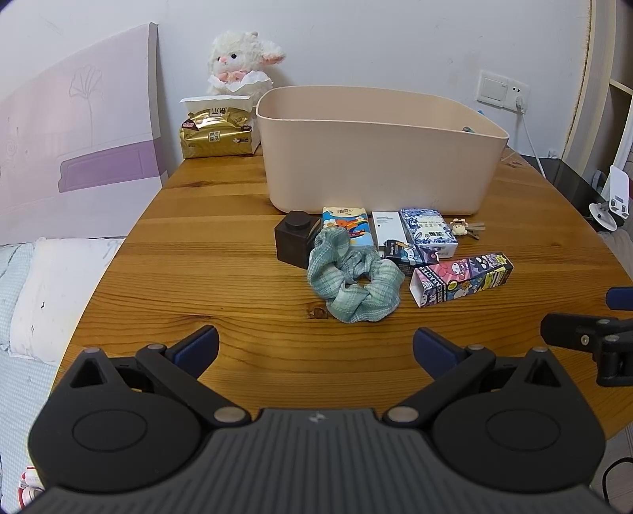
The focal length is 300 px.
Q1. How far does the point at (320, 48) lie from the point of view of this shot? Report lengths in cm. A rough figure will do. Write numbers in words.
A1. fifty-four centimetres

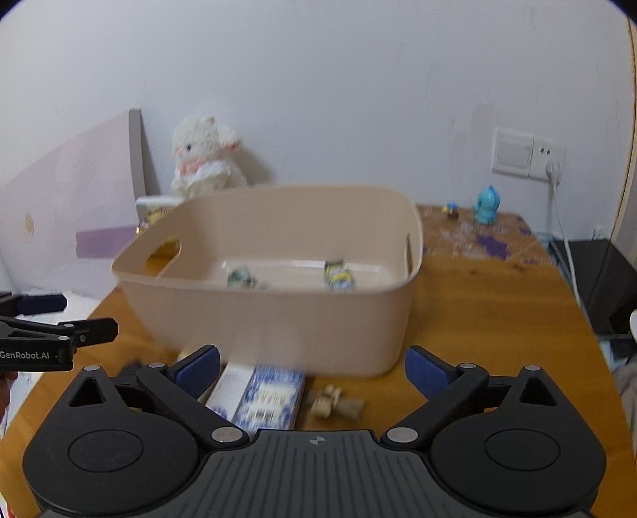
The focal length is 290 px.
Q2. How far does the point at (314, 73) lie from the point of view of this shot? Report lengths in cm. A rough figure will do. Write numbers in words.
A2. forty-seven centimetres

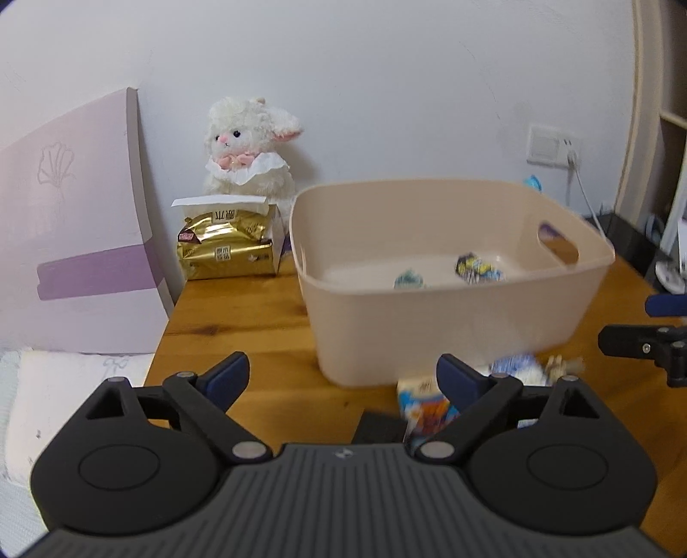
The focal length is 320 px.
Q3. How far does the point at (387, 463) lie from the point of view of this shot? Report lengths in cm. A rough figure will do. Write numbers in words.
A3. six centimetres

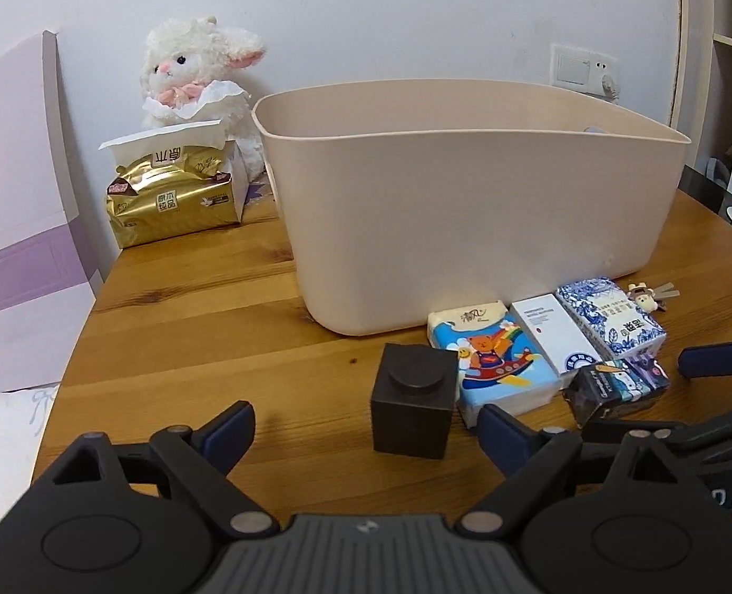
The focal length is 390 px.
Q4. How far does the point at (150, 275) lie from the point of view of this shot? Report lengths in cm. A rough figure will do. Write numbers in words.
A4. thirty-one centimetres

